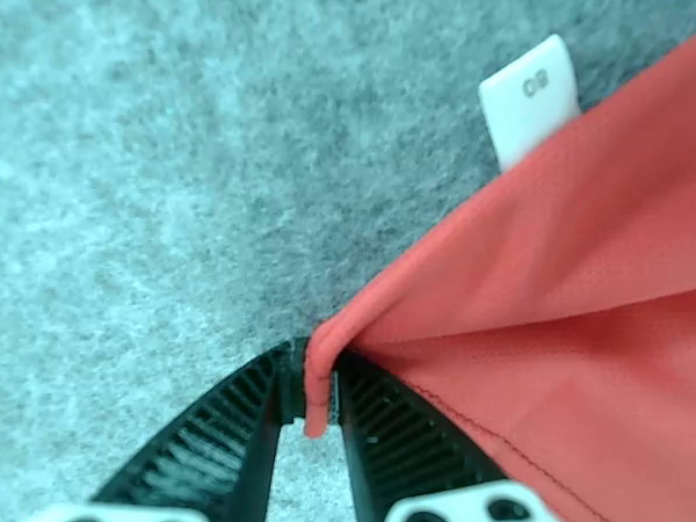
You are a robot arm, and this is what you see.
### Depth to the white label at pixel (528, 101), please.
Depth: 9.2 centimeters.

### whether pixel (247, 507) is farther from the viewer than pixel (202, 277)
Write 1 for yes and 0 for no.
0

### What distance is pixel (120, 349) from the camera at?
Pixel (120, 349) sits about 11.7 centimeters away.

